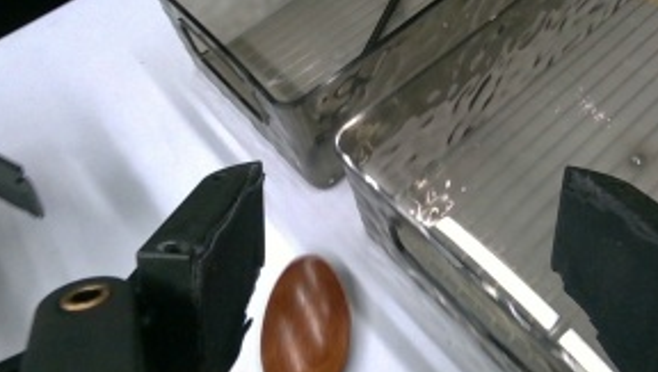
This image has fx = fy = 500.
Please compare the spot at pixel <17, 320> and the spot at pixel <604, 281> and say which is nearer to the camera. Answer in JSON. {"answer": "spot at pixel <604, 281>"}
How much distance separates the camera from the spot at pixel <39, 42>? Measure in mm. Answer in JSON. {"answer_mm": 409}
What is the direct line distance between the spot at pixel <398, 231> and the spot at pixel <494, 275>? Measure in mm. Answer in JSON. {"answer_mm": 63}
Any idea how far the spot at pixel <289, 290> is from the spot at pixel <604, 281>? Measure in mm. Answer in JSON. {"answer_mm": 166}
